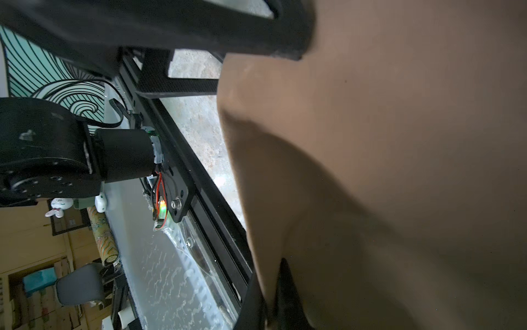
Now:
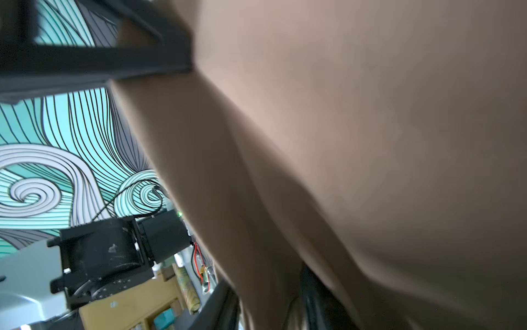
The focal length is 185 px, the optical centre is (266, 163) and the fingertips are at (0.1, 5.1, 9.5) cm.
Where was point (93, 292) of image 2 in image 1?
[14, 182]
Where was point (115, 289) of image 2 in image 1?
[47, 191]
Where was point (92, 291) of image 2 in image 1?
[11, 181]
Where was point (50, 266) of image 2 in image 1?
out of view
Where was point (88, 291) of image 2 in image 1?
[6, 180]
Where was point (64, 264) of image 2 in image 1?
out of view
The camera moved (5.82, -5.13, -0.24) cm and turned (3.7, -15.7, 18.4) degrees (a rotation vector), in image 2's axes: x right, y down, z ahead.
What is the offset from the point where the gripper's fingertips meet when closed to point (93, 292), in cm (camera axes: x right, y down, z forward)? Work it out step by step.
In image 1: (14, 182)
Lens distortion: small, but non-square pixels can throw off triangulation
Estimated depth ≈ 21.1 cm
Right of the camera ≈ -19.8 cm
Down from the camera ≈ 13.7 cm
From the fingertips = (right, down, depth) − fingertips = (-19.8, 13.7, 21.1) − (0.1, 5.1, 9.5) = (-19.9, 8.6, 11.6) cm
Between the fingers? no
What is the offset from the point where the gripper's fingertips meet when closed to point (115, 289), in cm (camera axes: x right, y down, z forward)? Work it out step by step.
In image 1: (47, 191)
Lens distortion: small, but non-square pixels can throw off triangulation
Estimated depth ≈ 22.9 cm
Right of the camera ≈ -18.7 cm
Down from the camera ≈ 14.6 cm
From the fingertips = (right, down, depth) − fingertips = (-18.7, 14.6, 22.9) − (0.1, 5.1, 9.5) = (-18.8, 9.5, 13.4) cm
Between the fingers? no
